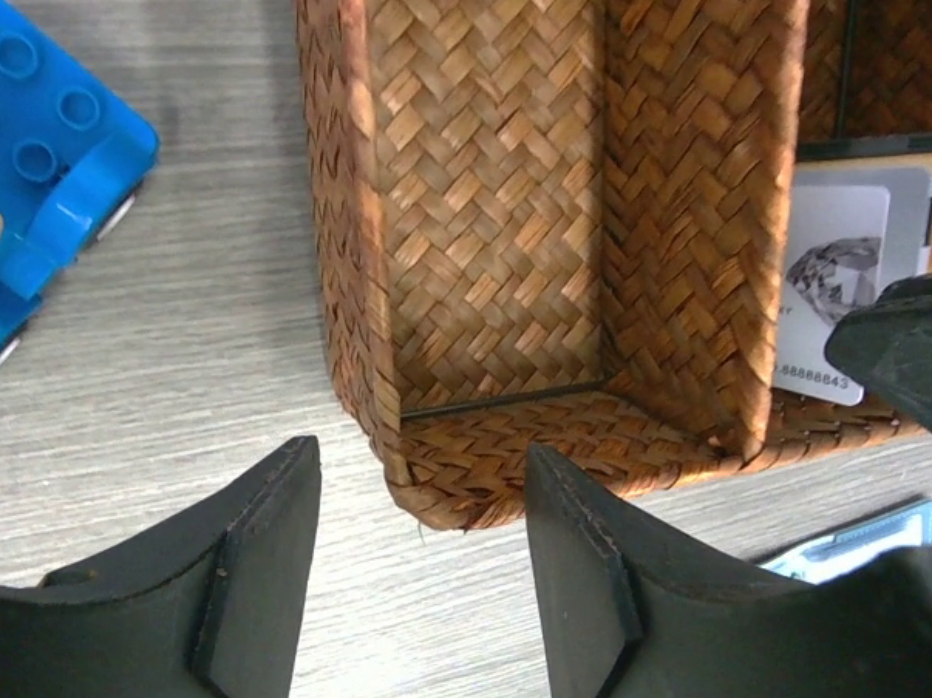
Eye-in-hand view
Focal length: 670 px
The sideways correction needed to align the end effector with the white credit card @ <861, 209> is 12.2cm right.
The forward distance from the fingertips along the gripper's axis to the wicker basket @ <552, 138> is 11.0cm.
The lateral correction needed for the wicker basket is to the right.
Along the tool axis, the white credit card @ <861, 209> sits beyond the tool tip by 7.0cm.
